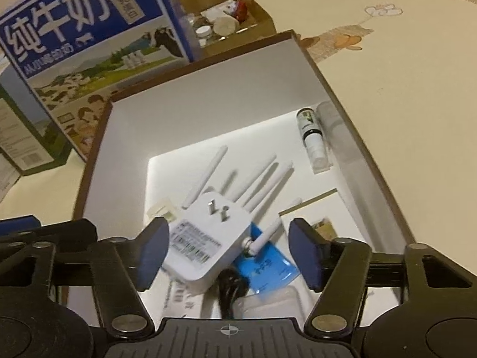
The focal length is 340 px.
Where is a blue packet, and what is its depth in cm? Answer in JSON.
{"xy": [269, 271], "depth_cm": 30.0}
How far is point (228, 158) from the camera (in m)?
0.437
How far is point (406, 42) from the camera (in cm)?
49.1
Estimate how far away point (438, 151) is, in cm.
33.7
